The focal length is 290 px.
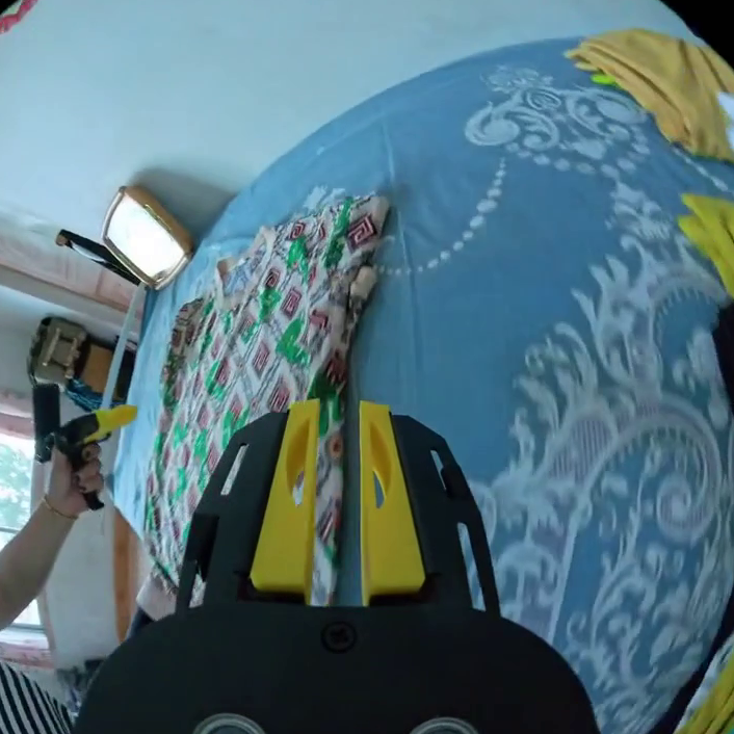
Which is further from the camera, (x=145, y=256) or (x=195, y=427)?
(x=145, y=256)

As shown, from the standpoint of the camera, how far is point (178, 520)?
430 millimetres

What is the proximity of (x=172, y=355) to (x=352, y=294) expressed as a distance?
564 millimetres

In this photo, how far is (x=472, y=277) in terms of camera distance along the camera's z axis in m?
0.258

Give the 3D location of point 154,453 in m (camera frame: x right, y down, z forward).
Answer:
(-0.527, 0.200, 0.579)

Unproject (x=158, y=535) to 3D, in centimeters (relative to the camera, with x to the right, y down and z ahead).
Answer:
(-46.0, 36.0, 46.5)

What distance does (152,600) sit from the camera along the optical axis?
372 millimetres

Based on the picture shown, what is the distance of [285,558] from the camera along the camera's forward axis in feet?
0.185

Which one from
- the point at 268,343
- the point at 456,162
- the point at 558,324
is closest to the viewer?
the point at 558,324

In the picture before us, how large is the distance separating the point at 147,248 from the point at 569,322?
131.5cm

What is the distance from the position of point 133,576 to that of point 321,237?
4019mm

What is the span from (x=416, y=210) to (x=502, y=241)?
125mm

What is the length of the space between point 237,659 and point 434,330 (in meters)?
0.261

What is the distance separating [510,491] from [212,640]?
0.198m

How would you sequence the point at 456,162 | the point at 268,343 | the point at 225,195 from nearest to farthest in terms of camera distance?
the point at 456,162 → the point at 268,343 → the point at 225,195

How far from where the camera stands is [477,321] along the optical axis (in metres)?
0.240

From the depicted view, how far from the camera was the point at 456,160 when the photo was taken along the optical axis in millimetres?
320

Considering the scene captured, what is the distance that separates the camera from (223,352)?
1.660 ft

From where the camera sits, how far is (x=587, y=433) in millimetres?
163

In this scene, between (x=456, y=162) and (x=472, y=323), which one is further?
(x=456, y=162)

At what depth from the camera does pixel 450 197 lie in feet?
1.004

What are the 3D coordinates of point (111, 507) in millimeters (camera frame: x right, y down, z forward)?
(-3021, 1563, 2321)

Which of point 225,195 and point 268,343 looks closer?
point 268,343
